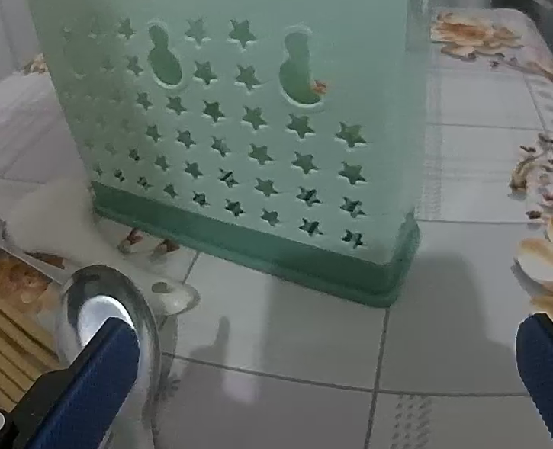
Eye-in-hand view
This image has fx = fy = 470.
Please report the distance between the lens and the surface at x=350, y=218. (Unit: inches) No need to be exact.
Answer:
7
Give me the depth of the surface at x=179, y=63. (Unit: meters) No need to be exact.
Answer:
0.16
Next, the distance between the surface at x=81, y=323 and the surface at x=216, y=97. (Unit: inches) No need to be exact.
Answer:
4
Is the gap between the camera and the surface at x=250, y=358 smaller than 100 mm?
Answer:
No.
